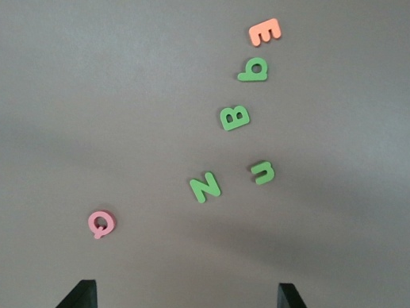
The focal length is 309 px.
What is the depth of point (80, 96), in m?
0.361
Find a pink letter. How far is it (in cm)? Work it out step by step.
Location: (99, 222)
Opposite edges: (96, 211), (107, 233)
Apparent size = sqrt((107 - 96)**2 + (233 - 211)**2) = 25 px
Real size ~ 3.1 cm
Depth = focal length * real size / apparent size = 309 * 3.1 / 25 = 38.3 cm
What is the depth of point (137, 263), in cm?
40.9
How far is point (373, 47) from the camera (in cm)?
34.0
